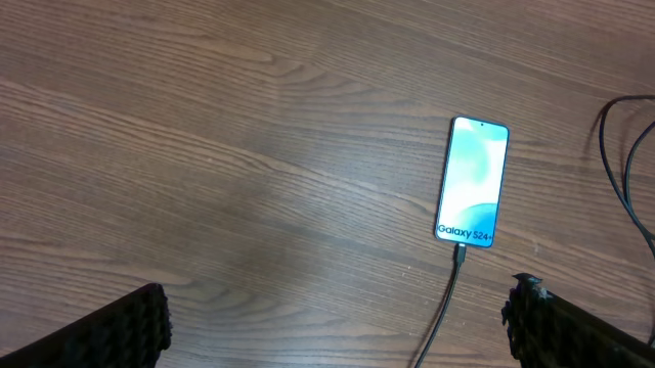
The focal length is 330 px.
### What's the biggest dimension of the phone @ x=467, y=216?
It's about 6.1 inches long.

